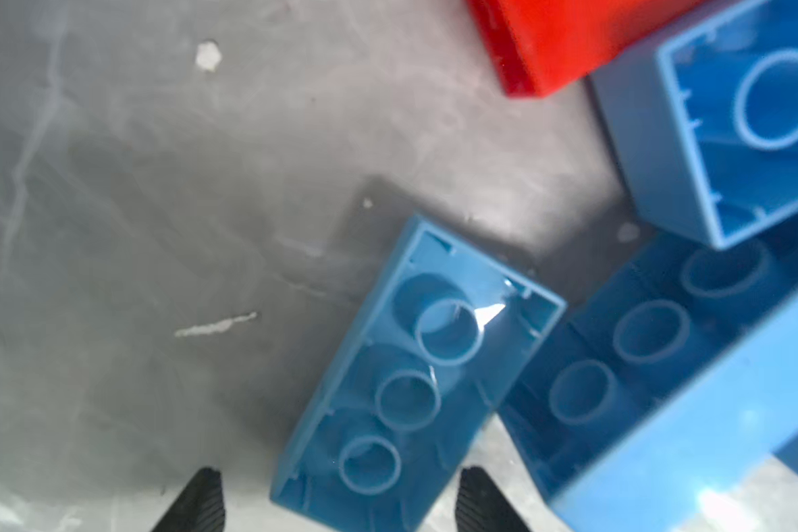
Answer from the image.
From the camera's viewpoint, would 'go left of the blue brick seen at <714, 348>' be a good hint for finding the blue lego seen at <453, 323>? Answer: yes
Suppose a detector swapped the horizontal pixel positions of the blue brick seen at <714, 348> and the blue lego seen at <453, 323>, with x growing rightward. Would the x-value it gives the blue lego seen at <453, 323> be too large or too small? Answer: too large
